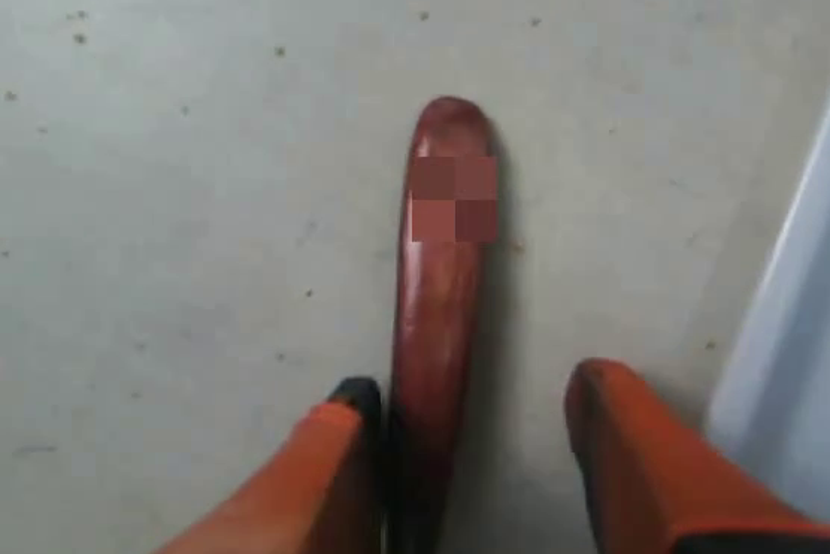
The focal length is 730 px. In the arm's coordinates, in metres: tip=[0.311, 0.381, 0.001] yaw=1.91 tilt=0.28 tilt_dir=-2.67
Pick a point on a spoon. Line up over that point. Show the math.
Spoon: pixel (444, 284)
Spot straight below the gripper: (485, 424)
Gap right in the image ≈ -0.007 m
Gap up in the image ≈ 0.026 m
Image right, in the arm's axes = (cos(yaw), sin(yaw)) = (cos(1.91), sin(1.91)) = (-0.333, 0.943)
Image up, in the arm's axes = (-sin(yaw), cos(yaw)) = (-0.943, -0.333)
Move = gap right × image right + gap up × image up = -0.007 × (-0.333, 0.943) + 0.026 × (-0.943, -0.333) = (-0.022, -0.015) m
Goal = tip + move = (0.311, 0.381) + (-0.022, -0.015) = (0.289, 0.366) m
Distance to move = √((-0.022)² + (-0.015)²) = 0.027 m
Lined up already (within 0.02 m)? 0.027 ≥ 0.02, so no
